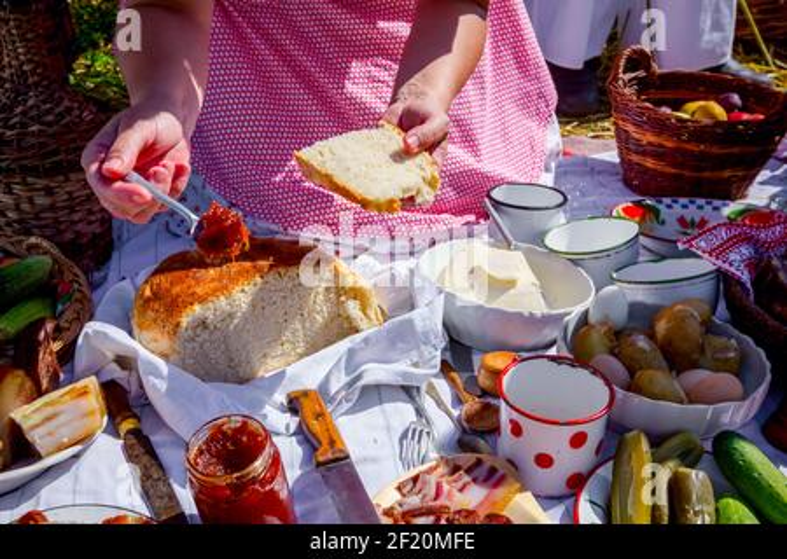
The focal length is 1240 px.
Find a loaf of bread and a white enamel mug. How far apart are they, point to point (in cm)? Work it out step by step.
Loaf of bread: at (250, 310), depth ≈ 115.9 cm
White enamel mug: at (553, 421), depth ≈ 101.3 cm
Offset across the image ≈ 27.8 cm
Depth offset = 115.9 - 101.3 = 14.6 cm
Straight-line distance = √(offset across the image² + depth offset²) = √(27.8² + 14.6²) = 31.4 cm
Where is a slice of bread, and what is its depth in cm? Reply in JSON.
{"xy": [371, 168], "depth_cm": 119.3}
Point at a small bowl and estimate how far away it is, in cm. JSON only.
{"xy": [689, 413], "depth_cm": 105.6}
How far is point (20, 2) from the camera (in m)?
1.469
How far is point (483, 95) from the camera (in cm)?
154.3
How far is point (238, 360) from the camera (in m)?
1.152
